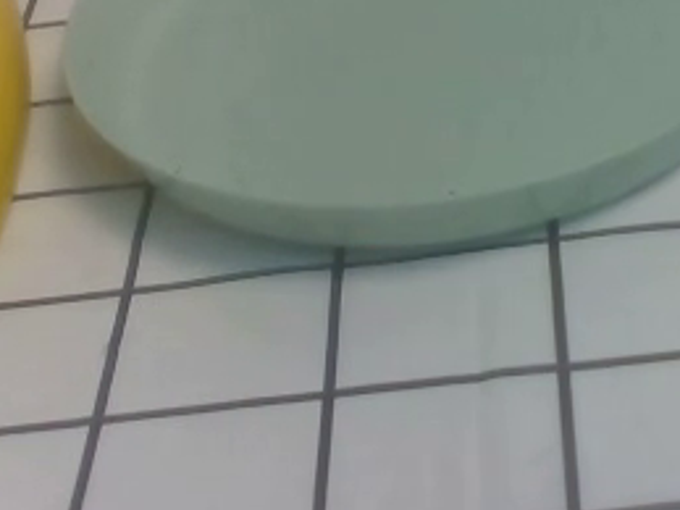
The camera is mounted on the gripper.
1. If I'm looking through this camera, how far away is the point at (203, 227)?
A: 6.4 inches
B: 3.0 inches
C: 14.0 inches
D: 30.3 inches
C
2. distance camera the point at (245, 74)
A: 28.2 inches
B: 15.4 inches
B
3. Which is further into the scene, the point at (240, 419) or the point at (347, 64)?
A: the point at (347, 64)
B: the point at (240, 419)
A
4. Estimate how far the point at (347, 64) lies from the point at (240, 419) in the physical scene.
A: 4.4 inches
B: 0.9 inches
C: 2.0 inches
A
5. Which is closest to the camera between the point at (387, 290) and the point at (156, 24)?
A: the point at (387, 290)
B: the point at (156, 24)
A
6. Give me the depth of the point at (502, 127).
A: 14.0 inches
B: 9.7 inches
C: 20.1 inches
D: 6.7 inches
A
